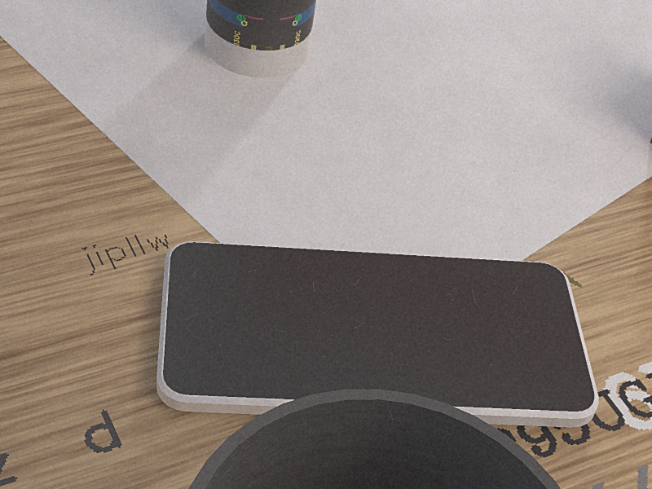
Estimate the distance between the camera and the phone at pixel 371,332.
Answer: Around 42.2cm
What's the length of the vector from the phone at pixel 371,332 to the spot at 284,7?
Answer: Around 15.9cm
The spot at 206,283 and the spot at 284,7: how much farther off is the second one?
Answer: Around 7.6cm
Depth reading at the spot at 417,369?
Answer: Around 41.3cm
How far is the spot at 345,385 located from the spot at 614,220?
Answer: Around 15.6cm
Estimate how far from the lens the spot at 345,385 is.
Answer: Around 40.4cm
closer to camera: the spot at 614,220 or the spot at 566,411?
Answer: The spot at 566,411
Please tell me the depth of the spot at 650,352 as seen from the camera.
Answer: Around 44.4cm
